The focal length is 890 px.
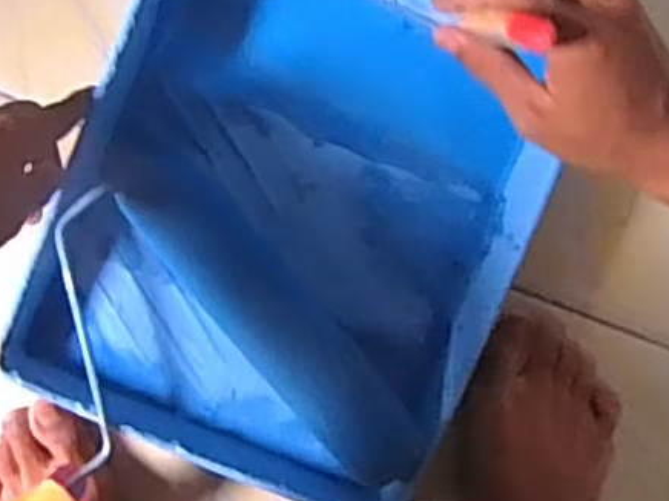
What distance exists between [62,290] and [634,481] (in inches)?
15.53

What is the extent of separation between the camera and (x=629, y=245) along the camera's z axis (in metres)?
0.607

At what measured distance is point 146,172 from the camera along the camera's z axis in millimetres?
544

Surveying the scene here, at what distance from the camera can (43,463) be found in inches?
22.73

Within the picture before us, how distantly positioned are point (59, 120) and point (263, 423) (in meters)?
0.225

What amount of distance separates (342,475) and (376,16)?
0.958ft

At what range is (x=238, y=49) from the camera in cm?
57.4

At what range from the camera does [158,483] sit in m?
0.603

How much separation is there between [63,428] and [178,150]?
0.648ft

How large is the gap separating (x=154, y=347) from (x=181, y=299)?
3.5 centimetres

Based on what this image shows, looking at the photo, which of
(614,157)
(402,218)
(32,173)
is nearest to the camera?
(614,157)

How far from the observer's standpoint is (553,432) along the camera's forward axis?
1.909ft

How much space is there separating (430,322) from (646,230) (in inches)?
6.36

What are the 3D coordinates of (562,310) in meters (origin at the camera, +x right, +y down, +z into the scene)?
(0.151, 0.039, 0.607)

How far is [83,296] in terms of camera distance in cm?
54.6

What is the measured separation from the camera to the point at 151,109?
1.797 ft

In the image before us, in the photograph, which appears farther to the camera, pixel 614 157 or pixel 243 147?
pixel 243 147

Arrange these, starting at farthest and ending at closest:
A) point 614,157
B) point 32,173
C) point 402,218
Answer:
1. point 402,218
2. point 32,173
3. point 614,157

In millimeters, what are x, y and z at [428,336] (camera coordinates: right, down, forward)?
(59, 53, 569)

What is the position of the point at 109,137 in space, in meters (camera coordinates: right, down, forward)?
(-0.137, -0.069, 0.531)

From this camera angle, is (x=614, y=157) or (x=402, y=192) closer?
(x=614, y=157)

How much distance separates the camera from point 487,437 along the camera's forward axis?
59.3cm

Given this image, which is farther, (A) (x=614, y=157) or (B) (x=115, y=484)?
(B) (x=115, y=484)
